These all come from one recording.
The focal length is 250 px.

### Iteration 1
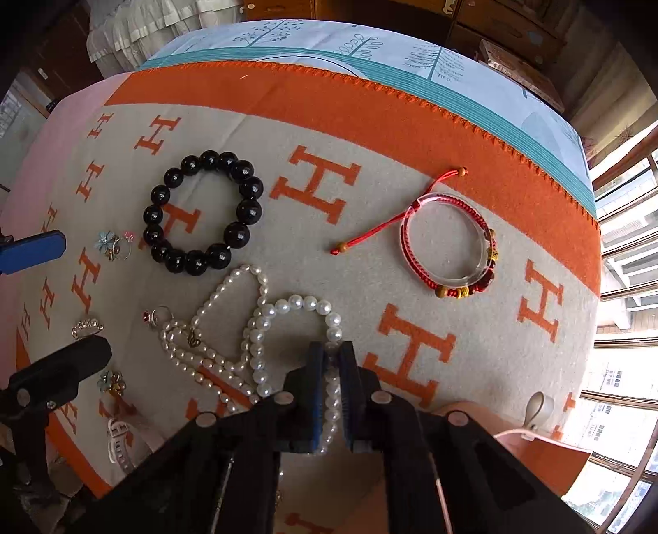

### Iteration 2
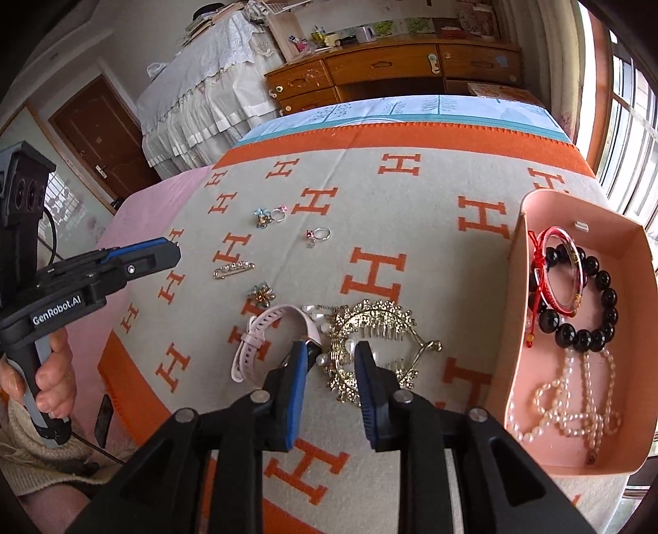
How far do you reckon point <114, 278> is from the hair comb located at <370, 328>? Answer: Roughly 17.0 cm
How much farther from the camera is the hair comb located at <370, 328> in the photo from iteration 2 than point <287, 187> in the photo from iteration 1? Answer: 2.5 cm

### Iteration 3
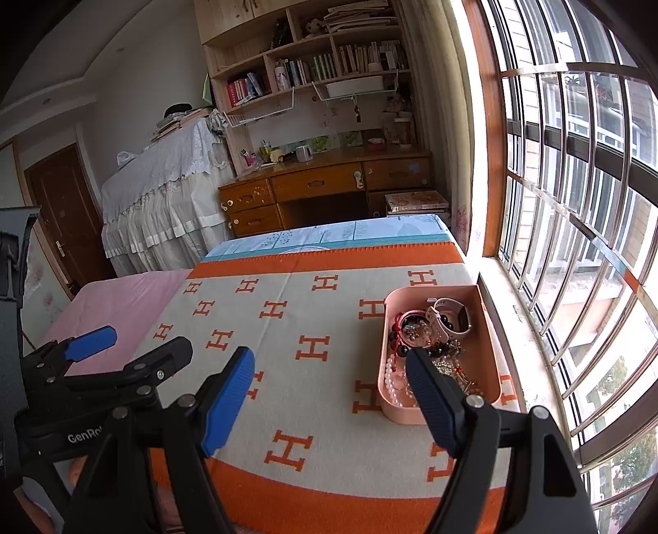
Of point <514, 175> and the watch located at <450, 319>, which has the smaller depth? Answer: The watch located at <450, 319>
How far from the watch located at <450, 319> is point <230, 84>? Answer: Roughly 185.5 cm
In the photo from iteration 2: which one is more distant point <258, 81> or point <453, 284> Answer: Point <258, 81>
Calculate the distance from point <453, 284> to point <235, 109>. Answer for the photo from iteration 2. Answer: Roughly 144.2 cm
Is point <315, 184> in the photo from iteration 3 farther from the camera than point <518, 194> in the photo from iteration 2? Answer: Yes
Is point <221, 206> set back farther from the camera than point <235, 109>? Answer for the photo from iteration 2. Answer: No
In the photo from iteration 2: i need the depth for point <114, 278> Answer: Roughly 10.8 cm
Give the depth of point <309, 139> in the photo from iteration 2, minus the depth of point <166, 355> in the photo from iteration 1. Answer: 23.5 cm
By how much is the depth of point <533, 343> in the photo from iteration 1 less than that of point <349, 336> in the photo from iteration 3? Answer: 22.6 cm
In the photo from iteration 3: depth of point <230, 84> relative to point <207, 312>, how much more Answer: Roughly 73.7 cm
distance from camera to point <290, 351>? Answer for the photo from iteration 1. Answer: Roughly 13.0 cm
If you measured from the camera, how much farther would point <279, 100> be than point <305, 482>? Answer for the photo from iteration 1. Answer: Roughly 4.3 cm
